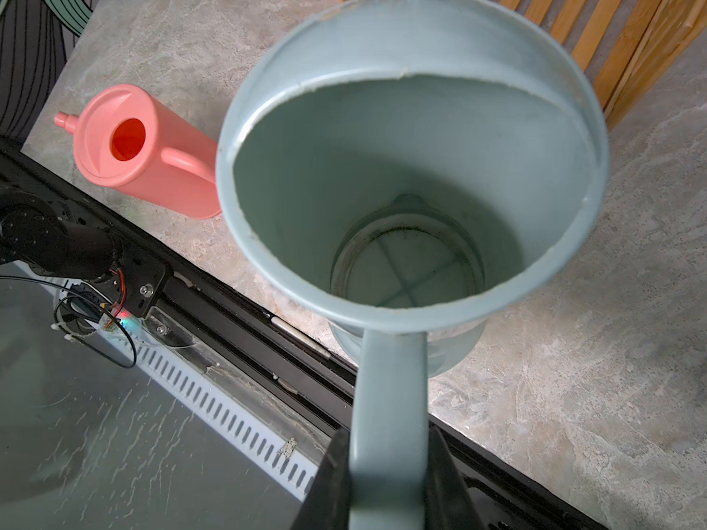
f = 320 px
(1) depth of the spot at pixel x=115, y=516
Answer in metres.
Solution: About 0.398 metres.
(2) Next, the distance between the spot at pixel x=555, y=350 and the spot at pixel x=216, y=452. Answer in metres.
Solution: About 0.382 metres.
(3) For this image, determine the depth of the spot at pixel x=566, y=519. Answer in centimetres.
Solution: About 27.7 centimetres.
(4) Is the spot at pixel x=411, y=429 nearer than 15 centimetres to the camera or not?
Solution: Yes.
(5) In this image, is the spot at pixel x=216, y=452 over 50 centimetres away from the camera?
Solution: No.
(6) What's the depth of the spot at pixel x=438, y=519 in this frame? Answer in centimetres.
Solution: About 6.4 centimetres.
